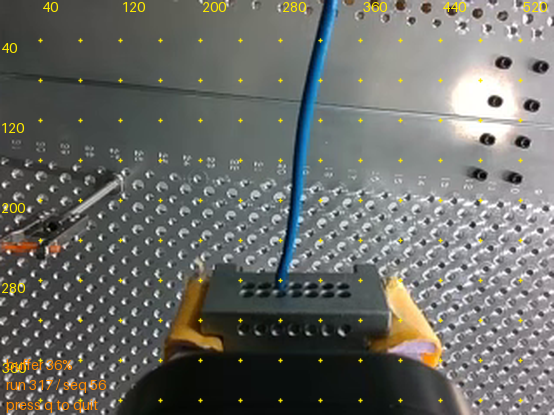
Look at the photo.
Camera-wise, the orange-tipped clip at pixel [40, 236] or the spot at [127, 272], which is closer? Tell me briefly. The orange-tipped clip at pixel [40, 236], I think.
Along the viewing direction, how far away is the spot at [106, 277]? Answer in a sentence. The depth is 47.1 cm.
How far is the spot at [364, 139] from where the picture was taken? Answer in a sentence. The depth is 43.3 cm.
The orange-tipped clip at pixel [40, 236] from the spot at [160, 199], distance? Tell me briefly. Straight line: 14.0 cm.
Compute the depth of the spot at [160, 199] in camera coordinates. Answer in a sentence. It's roughly 44.9 cm from the lens.
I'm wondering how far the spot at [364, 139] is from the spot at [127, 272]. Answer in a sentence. That's roughly 23.9 cm.
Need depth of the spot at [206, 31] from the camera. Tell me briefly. Somewhere near 41.2 cm.
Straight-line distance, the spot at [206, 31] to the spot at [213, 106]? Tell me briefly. About 5.7 cm.
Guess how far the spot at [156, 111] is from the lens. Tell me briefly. 42.9 cm from the camera.
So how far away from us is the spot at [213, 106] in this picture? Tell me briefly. Close to 42.7 cm.
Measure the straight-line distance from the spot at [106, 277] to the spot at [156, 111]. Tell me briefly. Roughly 15.7 cm in a straight line.
